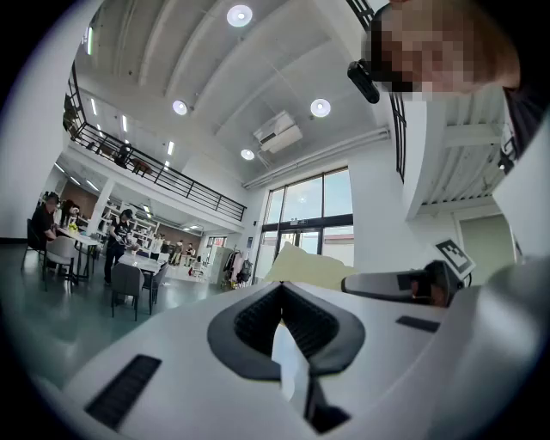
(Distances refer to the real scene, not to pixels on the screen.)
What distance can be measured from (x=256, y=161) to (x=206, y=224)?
3729 mm

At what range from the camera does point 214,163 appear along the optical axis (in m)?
4.932

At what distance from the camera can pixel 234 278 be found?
4.064m

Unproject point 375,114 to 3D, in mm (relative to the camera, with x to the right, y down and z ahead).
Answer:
(2497, -2653, 2296)

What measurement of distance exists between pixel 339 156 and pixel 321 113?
1.491 metres

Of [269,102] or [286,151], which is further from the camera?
[286,151]

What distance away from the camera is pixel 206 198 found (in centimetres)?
467.5

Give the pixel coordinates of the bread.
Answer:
(314, 268)

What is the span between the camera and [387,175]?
261.4 cm

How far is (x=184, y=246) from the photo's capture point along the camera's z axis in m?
6.086

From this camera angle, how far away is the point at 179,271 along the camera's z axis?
15.979 ft

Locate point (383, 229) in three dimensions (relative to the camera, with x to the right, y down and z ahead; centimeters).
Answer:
(233.4, 24.6, 237.7)

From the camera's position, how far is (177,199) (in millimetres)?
3726

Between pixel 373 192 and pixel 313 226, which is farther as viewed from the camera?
pixel 313 226

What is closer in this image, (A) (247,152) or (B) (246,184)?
(A) (247,152)

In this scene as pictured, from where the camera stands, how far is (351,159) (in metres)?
3.436

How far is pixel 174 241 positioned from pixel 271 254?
17.456ft

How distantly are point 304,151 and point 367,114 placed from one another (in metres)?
2.496
